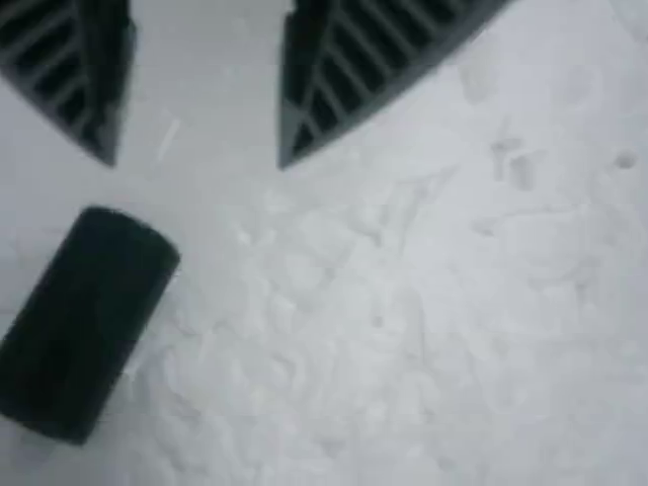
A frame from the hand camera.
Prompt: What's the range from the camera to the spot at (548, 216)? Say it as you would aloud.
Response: Six inches.

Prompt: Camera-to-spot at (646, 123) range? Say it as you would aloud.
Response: Six inches.

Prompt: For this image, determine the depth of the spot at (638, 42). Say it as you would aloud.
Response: Six inches.

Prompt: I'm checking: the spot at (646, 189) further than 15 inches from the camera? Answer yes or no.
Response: No.

